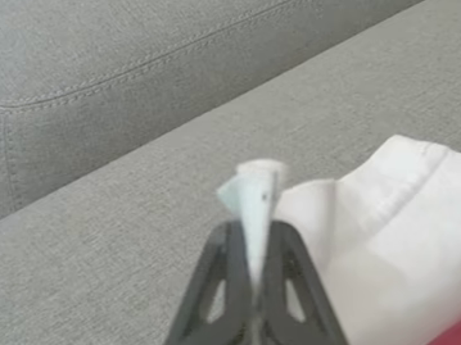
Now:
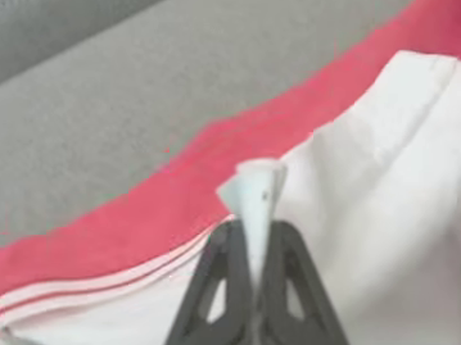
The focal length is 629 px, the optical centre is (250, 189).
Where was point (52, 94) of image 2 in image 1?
[81, 230]
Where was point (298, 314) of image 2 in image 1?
on the gripper
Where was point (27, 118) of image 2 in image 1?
[53, 258]
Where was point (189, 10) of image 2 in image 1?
[229, 136]
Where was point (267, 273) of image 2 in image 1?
on the gripper
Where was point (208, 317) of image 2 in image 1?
on the gripper
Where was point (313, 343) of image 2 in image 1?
on the gripper
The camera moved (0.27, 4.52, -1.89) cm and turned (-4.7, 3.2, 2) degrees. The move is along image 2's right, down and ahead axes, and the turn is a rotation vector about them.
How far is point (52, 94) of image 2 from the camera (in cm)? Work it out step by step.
Same point in image 1: (81, 230)
Lens distortion: small
With the camera's turn undone = (81, 230) rotated by (4.7, -3.2, -2) degrees = (44, 185)
Disparity in y = 185 - 94 = 91 px
Pixels from centre = 185 - 189 = -4 px
Depth = (focal length × move down - pixels from centre × move ahead) / disparity = (629 × 4.52 - (-4) × (-1.89)) / 91 = (2843.08 - 7.56) / 91 = 2835.52 / 91 = 31.2 cm
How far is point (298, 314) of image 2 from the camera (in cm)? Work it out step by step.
Same point in image 1: it moves with the camera, so can't triangulate
Depth by eye ≈ 8.6 cm
